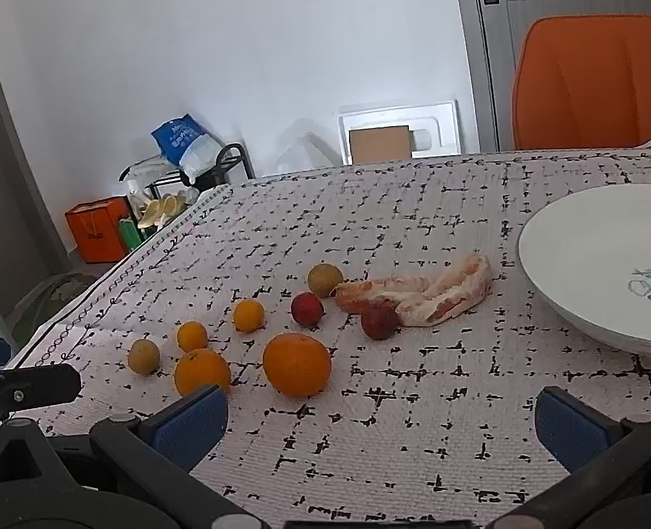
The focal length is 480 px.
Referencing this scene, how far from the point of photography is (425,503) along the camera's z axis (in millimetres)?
204

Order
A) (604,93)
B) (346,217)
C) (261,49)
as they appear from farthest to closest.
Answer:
1. (261,49)
2. (604,93)
3. (346,217)

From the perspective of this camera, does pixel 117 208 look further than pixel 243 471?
Yes

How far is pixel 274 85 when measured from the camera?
188.9 centimetres

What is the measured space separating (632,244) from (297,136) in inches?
70.00

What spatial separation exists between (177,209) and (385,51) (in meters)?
1.130

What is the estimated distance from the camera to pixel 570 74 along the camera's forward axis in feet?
2.211

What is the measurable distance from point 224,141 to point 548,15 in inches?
57.19

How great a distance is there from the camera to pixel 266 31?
1.775 meters

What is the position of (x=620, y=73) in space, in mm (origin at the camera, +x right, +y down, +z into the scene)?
(499, -339, 669)

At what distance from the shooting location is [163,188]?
2.123 metres

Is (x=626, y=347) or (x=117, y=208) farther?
(x=117, y=208)

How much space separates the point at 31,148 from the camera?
7.773ft

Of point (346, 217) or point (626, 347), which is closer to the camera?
point (626, 347)

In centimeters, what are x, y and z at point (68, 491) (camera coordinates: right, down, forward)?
(-4.0, 3.4, 5.9)

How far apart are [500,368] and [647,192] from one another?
0.210m

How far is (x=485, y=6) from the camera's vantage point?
56.73 inches

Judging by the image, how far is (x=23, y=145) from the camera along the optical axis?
91.92 inches

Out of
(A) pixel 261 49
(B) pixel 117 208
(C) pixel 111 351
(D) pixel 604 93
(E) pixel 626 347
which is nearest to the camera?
(E) pixel 626 347

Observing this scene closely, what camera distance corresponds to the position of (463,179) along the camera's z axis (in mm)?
506

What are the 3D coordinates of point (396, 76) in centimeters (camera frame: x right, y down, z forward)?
(25.7, -70.9, 170.2)

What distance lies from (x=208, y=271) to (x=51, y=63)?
2.452 metres

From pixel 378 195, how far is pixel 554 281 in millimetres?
266
